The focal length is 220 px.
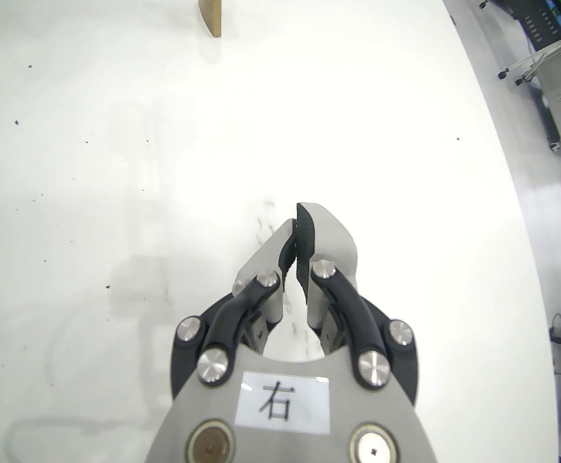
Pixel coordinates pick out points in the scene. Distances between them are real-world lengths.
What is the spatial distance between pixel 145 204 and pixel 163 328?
86mm

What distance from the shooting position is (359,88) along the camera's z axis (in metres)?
0.215

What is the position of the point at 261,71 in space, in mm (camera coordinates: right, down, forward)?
(-16, -148, 188)

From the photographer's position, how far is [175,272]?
15.2 cm

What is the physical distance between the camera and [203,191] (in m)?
0.162

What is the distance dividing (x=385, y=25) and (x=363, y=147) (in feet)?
0.619

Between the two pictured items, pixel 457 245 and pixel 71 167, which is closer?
pixel 71 167

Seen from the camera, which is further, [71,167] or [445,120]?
[445,120]

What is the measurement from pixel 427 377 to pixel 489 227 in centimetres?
18.5

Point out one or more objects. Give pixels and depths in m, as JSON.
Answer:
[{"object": "padlock", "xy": [211, 10], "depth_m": 0.164}]

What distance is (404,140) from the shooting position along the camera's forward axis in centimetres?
22.2

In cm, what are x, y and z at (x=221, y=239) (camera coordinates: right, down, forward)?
(-4.2, 0.5, 16.1)

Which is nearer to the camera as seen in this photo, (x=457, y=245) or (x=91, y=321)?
(x=91, y=321)

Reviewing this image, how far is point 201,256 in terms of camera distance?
0.157 m

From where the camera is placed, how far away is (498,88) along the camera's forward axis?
170.9cm

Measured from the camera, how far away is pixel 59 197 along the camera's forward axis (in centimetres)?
14.0

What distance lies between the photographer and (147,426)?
137 millimetres

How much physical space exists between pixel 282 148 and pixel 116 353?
19.1 centimetres
